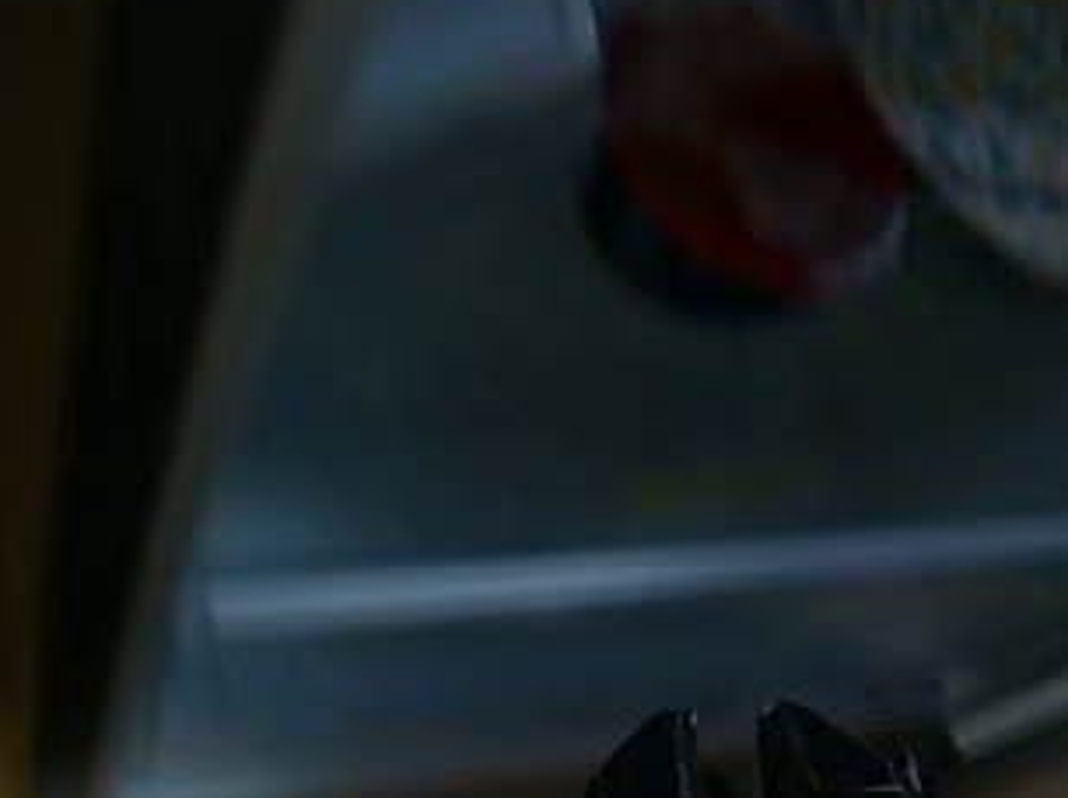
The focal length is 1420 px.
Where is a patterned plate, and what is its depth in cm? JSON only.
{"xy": [1027, 82], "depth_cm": 55.4}
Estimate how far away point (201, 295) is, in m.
0.233
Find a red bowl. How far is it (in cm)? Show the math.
Pixel: (747, 131)
Edges: (662, 2), (833, 292)
Apparent size = sqrt((833 - 662)^2 + (292 - 2)^2) = 337 px
Actual size ≈ 11.9 cm
Distance = focal length * actual size / apparent size = 1420 * 11.9 / 337 = 50.1 cm
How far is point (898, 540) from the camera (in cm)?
52.4
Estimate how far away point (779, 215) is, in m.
0.531
